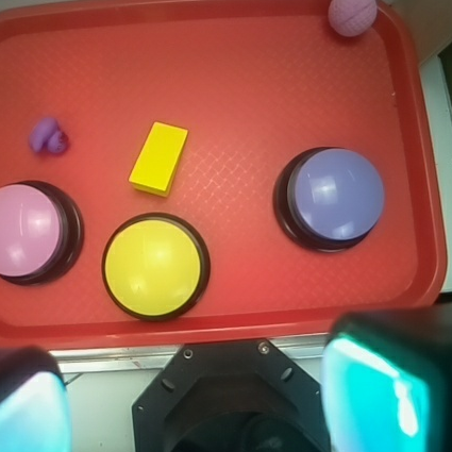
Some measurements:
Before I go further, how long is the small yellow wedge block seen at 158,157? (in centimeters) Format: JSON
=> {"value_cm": 6.1}
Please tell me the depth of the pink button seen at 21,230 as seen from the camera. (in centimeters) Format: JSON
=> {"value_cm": 27.1}
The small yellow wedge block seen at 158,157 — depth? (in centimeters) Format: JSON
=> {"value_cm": 28.8}
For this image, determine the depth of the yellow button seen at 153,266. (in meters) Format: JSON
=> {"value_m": 0.259}
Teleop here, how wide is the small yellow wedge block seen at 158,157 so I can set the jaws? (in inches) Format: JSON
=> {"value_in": 1.3}
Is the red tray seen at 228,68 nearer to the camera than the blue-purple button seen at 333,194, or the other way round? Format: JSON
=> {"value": "blue-purple button"}
